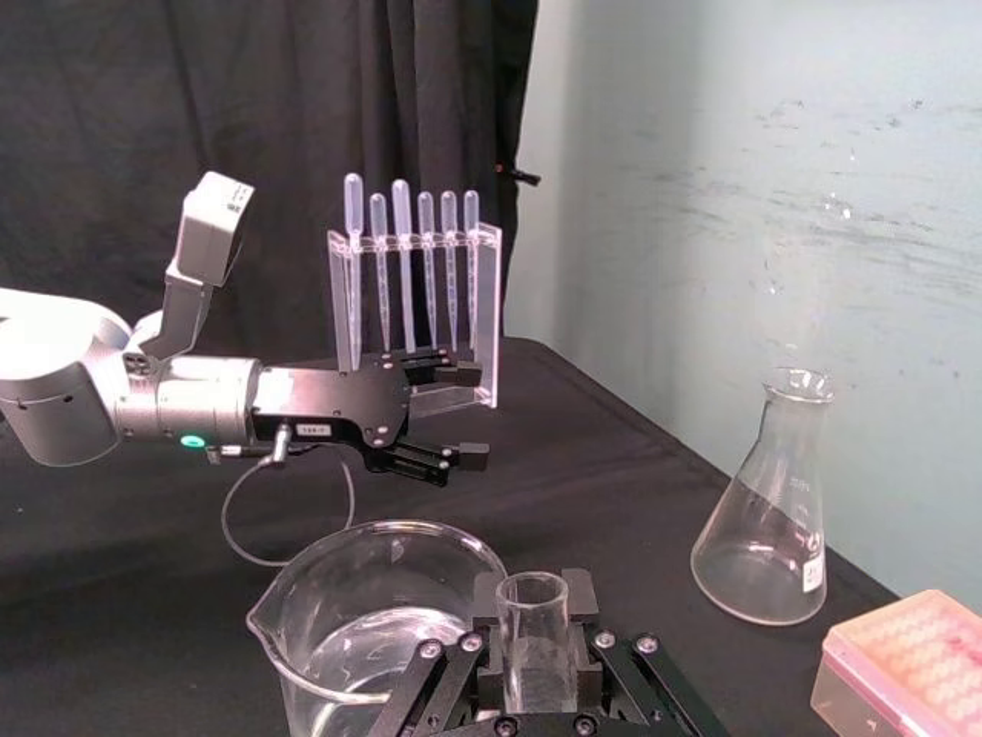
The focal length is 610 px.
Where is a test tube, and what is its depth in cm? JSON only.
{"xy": [533, 639], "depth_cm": 14.6}
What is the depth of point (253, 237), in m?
1.116
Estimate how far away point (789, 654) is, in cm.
35.7
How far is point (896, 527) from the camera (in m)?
0.674
